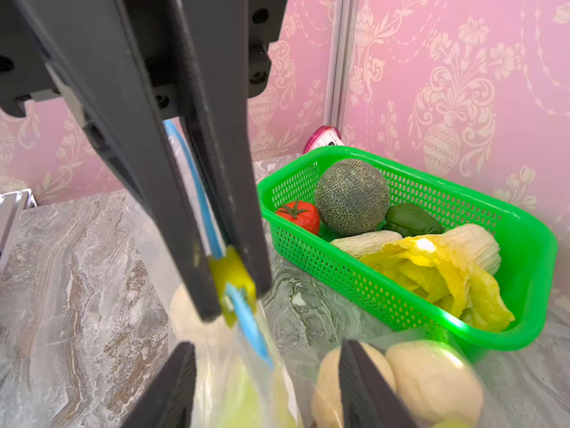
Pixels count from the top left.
(1) tool tip to the melon at pixel column 350, row 196, distance please
(in cm) Leave out the unit.
Solution: 43.6
